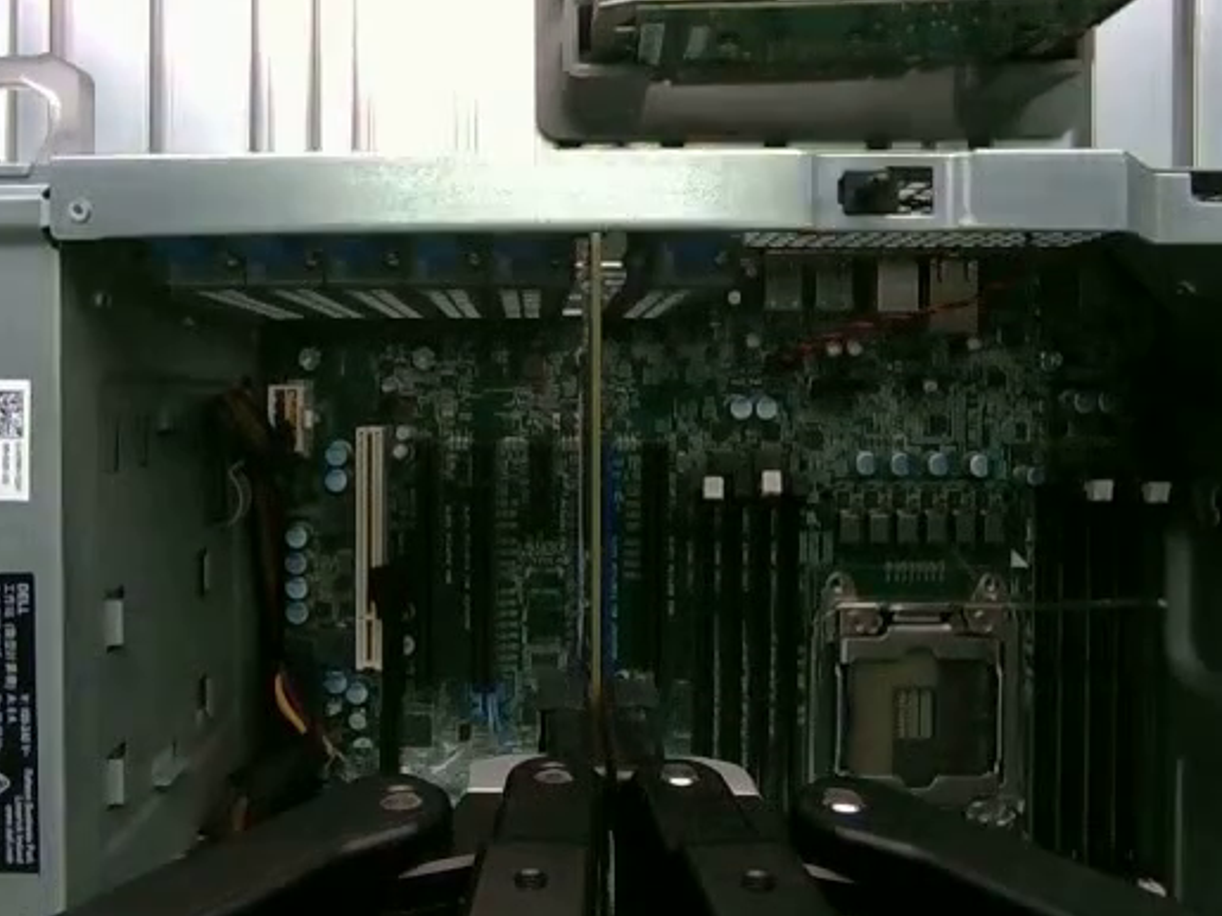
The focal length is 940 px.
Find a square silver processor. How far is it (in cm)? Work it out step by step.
Position in the image: (924, 684)
Opposite edges: (824, 698), (1021, 698)
Size in pixels = 1021 − 824 = 197 px
Actual size ≈ 7.2 cm
Depth = focal length × actual size / size in pixels = 940 × 7.2 / 197 = 34.4 cm
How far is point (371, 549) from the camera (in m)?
0.326
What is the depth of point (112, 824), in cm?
22.1
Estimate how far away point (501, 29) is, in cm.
35.7
